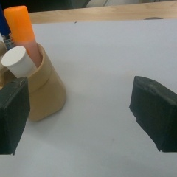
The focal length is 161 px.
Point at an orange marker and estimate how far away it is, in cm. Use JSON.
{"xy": [20, 31], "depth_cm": 17.5}
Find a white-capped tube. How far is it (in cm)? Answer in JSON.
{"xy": [16, 61], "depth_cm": 14.7}
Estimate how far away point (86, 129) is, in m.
0.189
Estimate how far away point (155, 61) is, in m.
0.222
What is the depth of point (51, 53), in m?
0.311
